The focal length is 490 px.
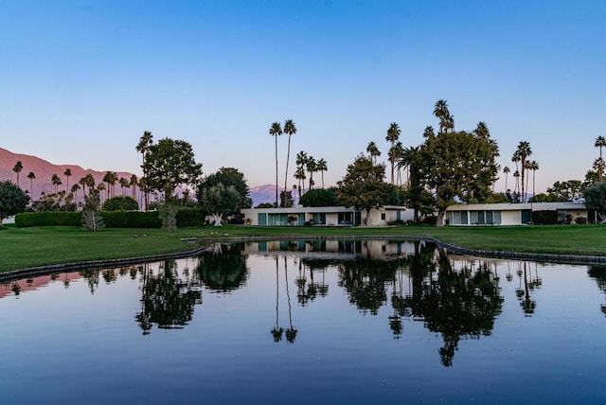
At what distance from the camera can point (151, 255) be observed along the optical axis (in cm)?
2736

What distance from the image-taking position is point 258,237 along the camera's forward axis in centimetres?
5019

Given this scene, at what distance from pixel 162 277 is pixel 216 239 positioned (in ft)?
91.5

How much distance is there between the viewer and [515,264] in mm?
23141

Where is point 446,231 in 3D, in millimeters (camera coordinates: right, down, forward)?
(15609, 3142, 53750)

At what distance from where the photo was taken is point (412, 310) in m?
12.9

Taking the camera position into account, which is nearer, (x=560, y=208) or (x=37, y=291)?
(x=37, y=291)

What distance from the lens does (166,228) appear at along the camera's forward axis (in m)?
52.9

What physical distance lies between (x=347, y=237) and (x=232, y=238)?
11.5m

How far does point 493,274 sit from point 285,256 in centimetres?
1360

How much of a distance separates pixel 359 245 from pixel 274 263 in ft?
47.2

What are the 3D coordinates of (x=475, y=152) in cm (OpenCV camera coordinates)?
(2414, -694, 6900)

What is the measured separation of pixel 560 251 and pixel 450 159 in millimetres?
45185

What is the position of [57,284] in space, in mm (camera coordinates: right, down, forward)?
(-8969, 2990, 18031)

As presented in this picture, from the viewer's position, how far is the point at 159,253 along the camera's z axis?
2834 cm

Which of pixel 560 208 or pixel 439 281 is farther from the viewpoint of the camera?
pixel 560 208

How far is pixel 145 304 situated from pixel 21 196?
7708cm

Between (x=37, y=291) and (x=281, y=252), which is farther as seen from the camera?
(x=281, y=252)

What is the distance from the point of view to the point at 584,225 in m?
55.3

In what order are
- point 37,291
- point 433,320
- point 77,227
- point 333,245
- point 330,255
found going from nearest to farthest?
point 433,320 < point 37,291 < point 330,255 < point 333,245 < point 77,227

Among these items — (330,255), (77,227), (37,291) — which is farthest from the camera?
(77,227)

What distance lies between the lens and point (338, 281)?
61.6ft

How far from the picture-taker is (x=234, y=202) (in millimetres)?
74312
